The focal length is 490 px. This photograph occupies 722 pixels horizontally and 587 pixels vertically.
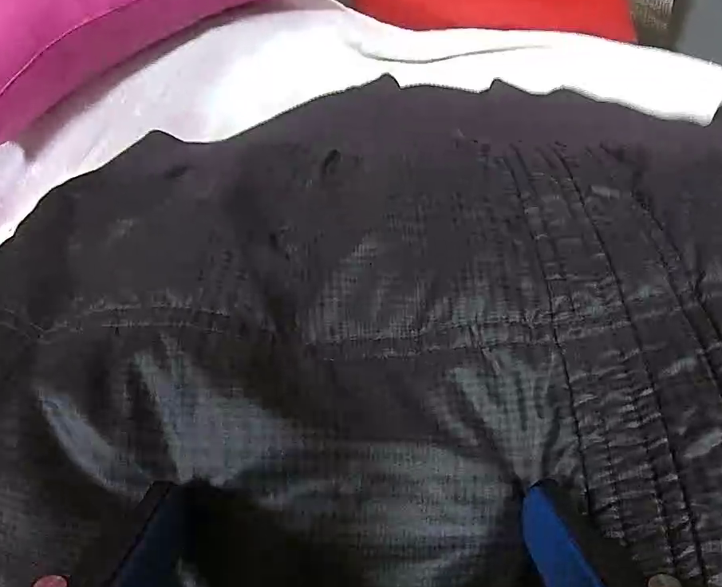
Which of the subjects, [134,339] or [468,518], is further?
[134,339]

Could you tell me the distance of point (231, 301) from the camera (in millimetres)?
137

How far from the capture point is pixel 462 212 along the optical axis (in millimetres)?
153

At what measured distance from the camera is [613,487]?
9.2cm

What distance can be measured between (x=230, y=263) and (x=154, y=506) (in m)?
0.081

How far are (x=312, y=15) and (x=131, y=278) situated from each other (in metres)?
0.346

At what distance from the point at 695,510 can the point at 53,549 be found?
15.2 cm

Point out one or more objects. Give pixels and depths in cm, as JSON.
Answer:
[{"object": "pink pillow", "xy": [87, 17], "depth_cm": 25.3}, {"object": "large dark grey ripstop garment", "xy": [390, 321], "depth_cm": 12.9}]

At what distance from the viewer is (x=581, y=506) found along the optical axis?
0.092 m

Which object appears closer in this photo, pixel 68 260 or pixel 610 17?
pixel 68 260

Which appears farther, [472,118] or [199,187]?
[472,118]

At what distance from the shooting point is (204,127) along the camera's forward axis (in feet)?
1.125

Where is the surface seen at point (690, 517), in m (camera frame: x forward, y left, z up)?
(0.080, -0.072, -0.046)

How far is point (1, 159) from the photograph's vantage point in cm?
33.5

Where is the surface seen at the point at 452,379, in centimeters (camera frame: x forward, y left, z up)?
(11.6, -2.2, -2.1)

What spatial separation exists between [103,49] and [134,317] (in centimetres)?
26.9

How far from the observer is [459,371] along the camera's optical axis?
0.384ft

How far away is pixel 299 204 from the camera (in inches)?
6.62
